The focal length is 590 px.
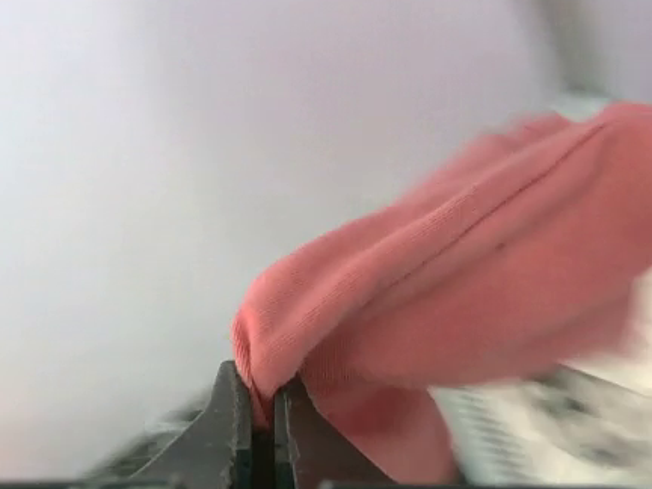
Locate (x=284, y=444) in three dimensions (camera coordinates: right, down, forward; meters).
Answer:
(-0.007, 0.031, 0.090)

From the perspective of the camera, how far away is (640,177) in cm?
16.5

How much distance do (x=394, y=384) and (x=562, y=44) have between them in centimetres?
47.8

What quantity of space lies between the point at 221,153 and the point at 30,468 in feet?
2.014

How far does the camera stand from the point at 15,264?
0.521 metres

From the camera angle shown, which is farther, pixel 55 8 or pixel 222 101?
pixel 222 101

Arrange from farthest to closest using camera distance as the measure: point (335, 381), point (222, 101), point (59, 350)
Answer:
point (59, 350) → point (222, 101) → point (335, 381)

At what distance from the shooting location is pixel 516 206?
156 mm

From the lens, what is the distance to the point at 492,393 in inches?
21.57

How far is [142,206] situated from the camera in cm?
52.2

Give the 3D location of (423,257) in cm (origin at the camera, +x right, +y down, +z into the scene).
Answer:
(2.3, 0.3, 14.3)

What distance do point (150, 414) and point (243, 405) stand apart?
0.760m

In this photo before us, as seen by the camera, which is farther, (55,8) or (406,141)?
(406,141)

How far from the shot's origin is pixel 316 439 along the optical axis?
9.2cm

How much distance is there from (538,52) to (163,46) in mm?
325

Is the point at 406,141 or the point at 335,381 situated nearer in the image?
the point at 335,381

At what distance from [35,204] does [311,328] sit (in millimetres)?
434

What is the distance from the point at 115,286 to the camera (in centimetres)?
58.7

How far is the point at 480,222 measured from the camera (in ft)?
0.500

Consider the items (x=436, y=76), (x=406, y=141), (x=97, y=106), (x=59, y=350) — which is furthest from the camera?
(x=59, y=350)

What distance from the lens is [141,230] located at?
0.543 metres

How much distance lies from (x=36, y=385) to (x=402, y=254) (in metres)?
0.661

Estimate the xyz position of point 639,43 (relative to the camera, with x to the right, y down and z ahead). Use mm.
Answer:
(228, -146, 468)
